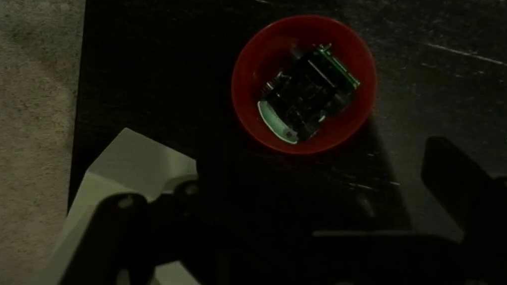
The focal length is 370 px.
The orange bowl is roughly 120 mm across.
